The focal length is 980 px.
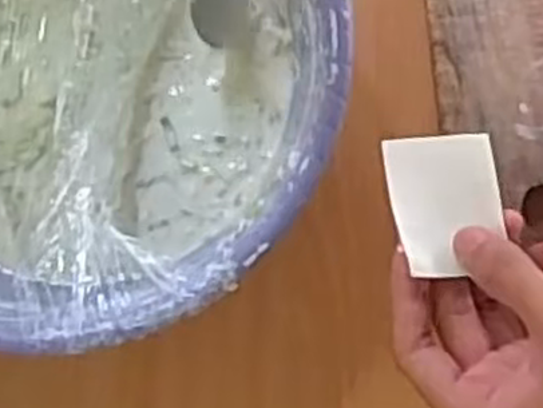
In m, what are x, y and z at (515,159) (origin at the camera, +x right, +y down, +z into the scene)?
(0.117, -0.021, 0.463)

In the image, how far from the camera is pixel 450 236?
1.271ft

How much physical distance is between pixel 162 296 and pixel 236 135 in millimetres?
96

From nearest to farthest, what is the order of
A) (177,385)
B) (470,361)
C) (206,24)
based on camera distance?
(470,361) → (206,24) → (177,385)

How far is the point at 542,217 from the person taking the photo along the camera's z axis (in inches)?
18.13

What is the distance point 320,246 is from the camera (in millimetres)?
492

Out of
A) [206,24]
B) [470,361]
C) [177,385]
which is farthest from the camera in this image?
[177,385]

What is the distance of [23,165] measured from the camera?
0.47m

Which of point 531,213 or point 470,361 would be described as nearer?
point 470,361

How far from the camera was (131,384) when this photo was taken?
0.48 meters

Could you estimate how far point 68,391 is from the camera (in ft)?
1.58

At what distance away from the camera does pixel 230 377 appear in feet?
1.60

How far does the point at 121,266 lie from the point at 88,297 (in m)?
0.02

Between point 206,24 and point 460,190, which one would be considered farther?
point 206,24

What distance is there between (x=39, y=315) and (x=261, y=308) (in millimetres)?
126

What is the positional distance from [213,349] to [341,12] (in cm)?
18.3

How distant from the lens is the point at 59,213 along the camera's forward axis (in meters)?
0.42

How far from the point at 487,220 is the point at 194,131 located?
14.7 centimetres

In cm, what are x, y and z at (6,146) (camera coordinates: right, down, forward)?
(-12.4, -2.8, 47.0)

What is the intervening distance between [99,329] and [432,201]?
139mm

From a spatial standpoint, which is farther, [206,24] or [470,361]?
[206,24]

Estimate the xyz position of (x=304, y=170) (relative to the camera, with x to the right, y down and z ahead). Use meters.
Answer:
(0.013, -0.014, 0.393)

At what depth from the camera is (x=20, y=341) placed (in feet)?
1.30
